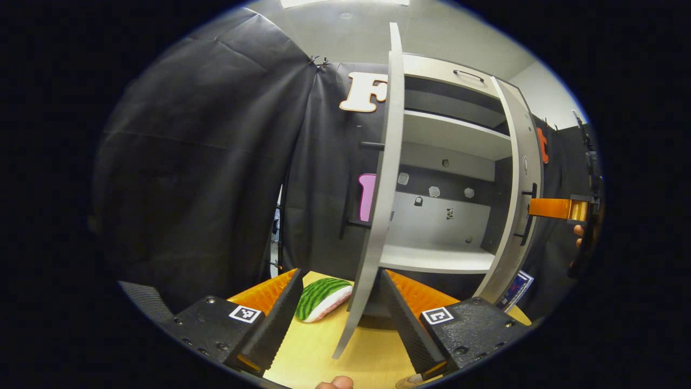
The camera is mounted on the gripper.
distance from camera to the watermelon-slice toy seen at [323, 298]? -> Roughly 0.443 meters from the viewpoint.
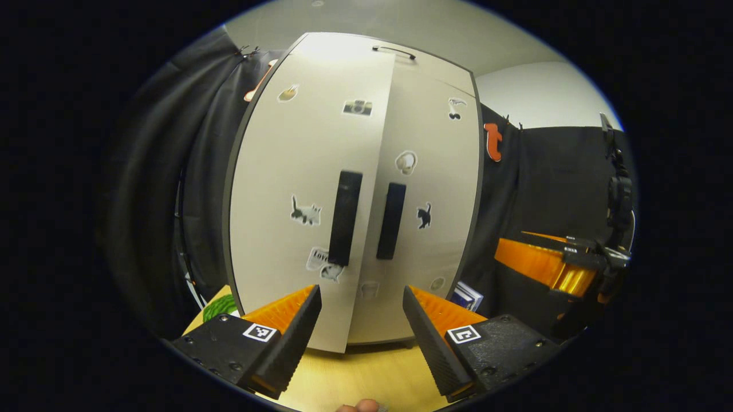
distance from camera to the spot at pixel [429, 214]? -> Roughly 0.310 meters from the viewpoint.
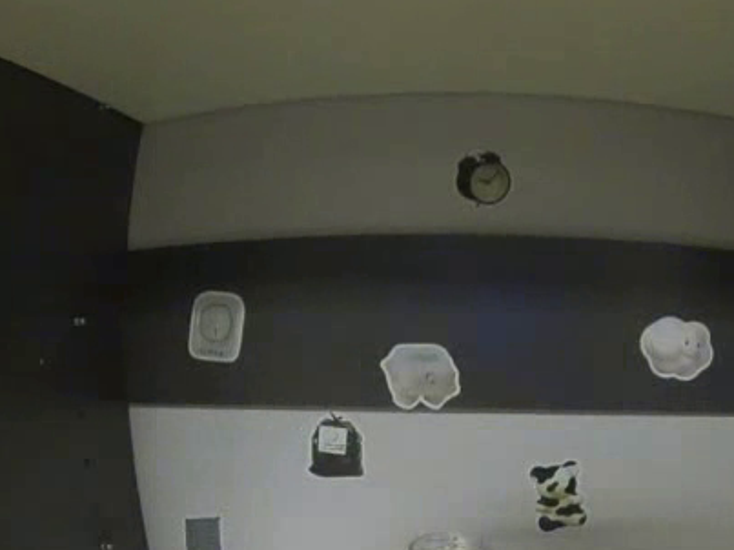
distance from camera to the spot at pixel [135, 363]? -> Roughly 0.365 meters from the viewpoint.
